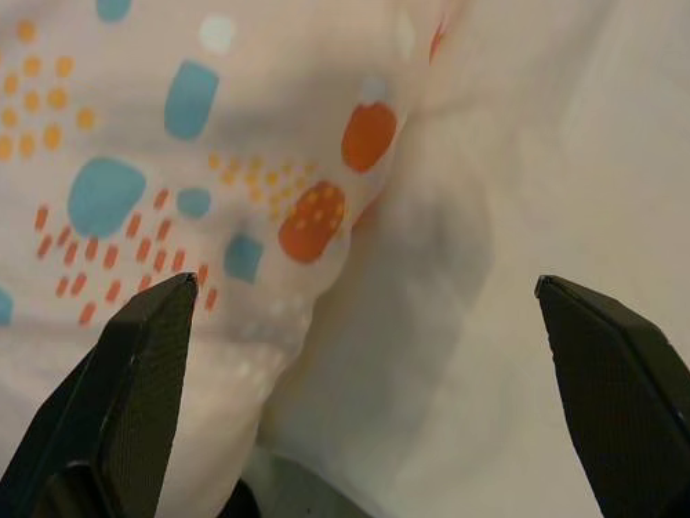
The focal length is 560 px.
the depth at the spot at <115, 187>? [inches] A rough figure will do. Roughly 6 in
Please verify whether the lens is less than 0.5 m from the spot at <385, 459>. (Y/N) Y
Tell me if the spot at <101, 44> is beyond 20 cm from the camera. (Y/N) N
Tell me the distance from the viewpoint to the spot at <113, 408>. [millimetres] Roughly 71 mm
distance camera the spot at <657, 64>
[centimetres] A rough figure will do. Roughly 23 cm
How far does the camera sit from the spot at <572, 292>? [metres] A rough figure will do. Roughly 0.10 m
